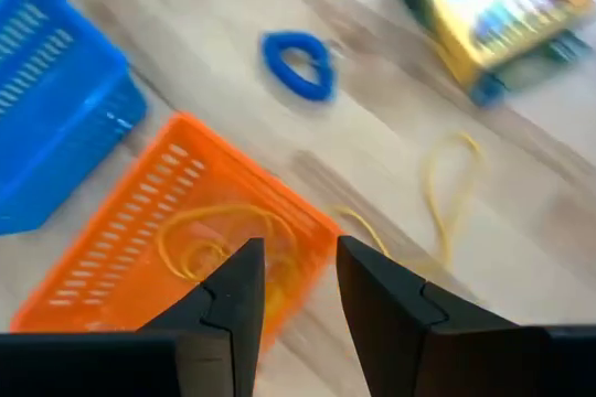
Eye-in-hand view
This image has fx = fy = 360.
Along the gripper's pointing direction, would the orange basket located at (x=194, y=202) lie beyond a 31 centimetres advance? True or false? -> False.
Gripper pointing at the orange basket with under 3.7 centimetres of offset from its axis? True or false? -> False.
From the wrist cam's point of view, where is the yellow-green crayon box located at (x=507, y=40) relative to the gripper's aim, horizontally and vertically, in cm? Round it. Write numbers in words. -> Right twelve centimetres, then up seven centimetres.
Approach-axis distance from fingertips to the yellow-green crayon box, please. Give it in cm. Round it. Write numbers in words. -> Twelve centimetres.
